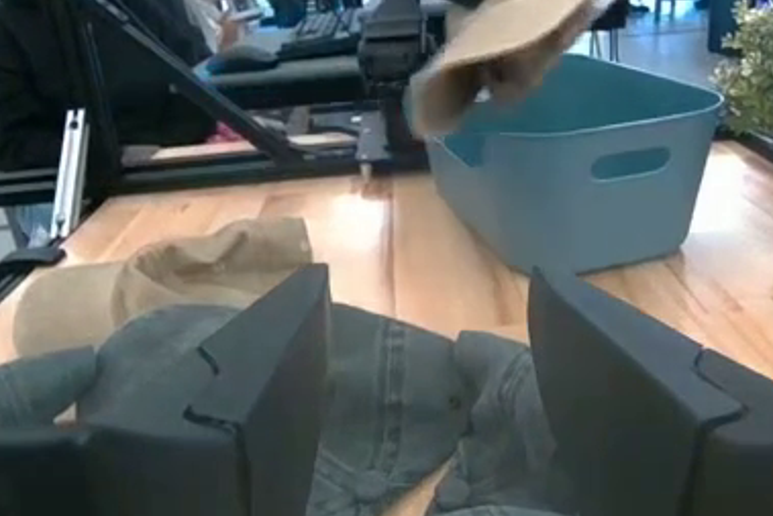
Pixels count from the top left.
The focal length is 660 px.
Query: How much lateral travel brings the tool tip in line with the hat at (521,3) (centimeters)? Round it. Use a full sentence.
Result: The left/right displacement of the hat at (521,3) relative to the tool tip is 8 centimeters to the right.
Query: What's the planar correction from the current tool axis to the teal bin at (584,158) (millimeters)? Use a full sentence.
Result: The sideways and vertical offset from the gripper's axis to the teal bin at (584,158) is 130 millimeters to the right and 89 millimeters down.
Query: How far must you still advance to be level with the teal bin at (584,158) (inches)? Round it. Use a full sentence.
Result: In the pointing direction, the distance still to close between the jaws and the teal bin at (584,158) is 13 inches.
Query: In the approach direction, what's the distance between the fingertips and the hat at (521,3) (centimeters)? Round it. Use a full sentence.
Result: In the gripper's forward direction, the gap from the tips to the hat at (521,3) measures 36 centimeters.
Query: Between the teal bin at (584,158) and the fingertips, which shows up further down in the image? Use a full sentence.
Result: The fingertips are further down in the image.
